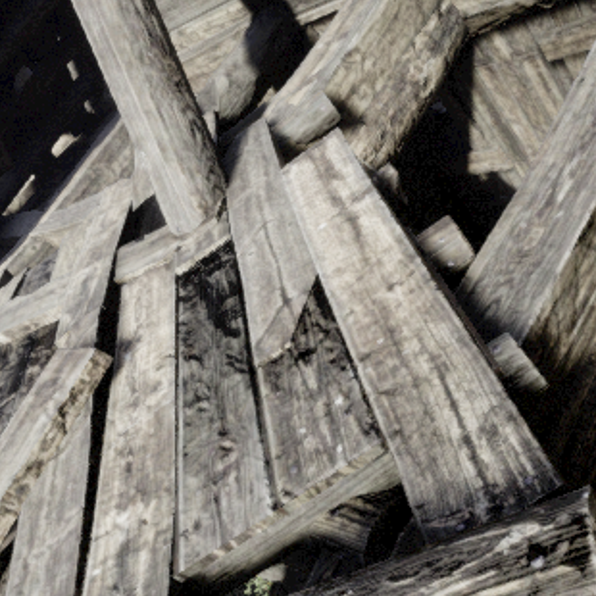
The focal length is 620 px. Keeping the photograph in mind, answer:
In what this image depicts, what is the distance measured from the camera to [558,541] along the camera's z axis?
1004 mm

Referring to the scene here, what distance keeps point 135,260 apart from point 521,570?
3398 millimetres

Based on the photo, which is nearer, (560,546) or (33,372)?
(560,546)

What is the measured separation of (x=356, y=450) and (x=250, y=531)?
42 cm

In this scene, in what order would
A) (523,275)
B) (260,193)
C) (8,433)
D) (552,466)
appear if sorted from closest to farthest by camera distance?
(552,466)
(523,275)
(8,433)
(260,193)

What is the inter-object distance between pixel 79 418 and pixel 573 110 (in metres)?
2.56

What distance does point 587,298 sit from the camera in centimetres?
218

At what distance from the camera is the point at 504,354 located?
1.74 m

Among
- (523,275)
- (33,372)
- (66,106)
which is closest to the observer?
(523,275)

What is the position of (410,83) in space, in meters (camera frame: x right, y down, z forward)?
(0.92, -1.62, 5.03)

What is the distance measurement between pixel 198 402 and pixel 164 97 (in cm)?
215

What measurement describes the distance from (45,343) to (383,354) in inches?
113

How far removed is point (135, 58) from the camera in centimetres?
410

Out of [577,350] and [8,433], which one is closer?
[577,350]

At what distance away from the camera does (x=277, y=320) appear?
2.61m

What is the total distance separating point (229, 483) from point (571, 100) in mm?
2162

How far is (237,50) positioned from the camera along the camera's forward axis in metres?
6.35

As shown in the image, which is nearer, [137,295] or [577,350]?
[577,350]

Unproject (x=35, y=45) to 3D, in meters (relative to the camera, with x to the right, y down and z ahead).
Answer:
(-2.81, -2.73, 8.31)

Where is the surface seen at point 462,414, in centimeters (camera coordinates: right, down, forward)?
(46, 32, 163)

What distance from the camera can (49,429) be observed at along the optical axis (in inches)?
114

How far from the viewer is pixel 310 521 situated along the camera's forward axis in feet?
6.18

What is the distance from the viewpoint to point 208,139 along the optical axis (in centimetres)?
411
